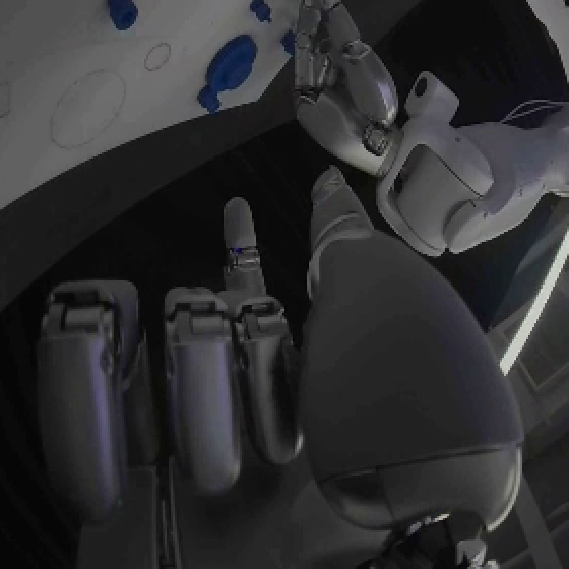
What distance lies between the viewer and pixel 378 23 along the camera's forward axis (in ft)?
1.589

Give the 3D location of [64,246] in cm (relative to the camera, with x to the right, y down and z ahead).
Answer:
(-27.2, -3.2, 27.4)

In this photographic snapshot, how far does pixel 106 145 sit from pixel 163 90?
0.213 ft

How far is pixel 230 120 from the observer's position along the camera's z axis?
15.89 inches

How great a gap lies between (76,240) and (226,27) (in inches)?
10.68

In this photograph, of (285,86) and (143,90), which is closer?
(143,90)

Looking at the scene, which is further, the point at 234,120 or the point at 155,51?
the point at 234,120

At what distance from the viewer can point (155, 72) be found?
182 millimetres

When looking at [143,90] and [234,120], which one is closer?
[143,90]

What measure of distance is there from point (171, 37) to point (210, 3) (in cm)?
3.6

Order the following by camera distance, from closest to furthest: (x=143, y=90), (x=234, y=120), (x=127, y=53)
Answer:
(x=127, y=53)
(x=143, y=90)
(x=234, y=120)

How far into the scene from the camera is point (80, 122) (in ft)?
0.513

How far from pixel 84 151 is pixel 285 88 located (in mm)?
384

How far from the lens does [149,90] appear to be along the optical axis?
0.637 feet

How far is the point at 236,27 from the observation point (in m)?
0.209

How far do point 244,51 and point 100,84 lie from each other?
0.145m

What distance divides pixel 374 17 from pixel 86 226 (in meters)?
0.594

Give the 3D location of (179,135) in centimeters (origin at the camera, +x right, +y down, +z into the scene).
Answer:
(-13.6, -15.0, 31.5)

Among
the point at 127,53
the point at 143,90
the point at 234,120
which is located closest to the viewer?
the point at 127,53

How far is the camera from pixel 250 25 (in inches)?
8.70

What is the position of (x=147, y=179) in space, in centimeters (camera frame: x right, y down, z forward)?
(-19.0, -11.2, 33.9)

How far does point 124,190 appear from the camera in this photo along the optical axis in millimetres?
308

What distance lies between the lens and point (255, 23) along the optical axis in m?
0.222
